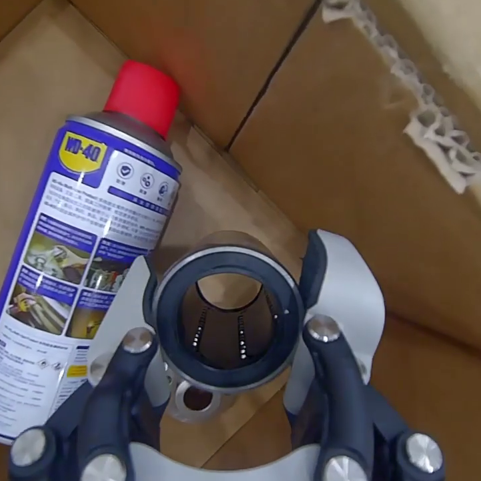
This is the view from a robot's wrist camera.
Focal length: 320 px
Q1. What does the red cap measure across, in cm? Use a full sentence.
A1. Side to side, the width of the red cap is about 3cm.

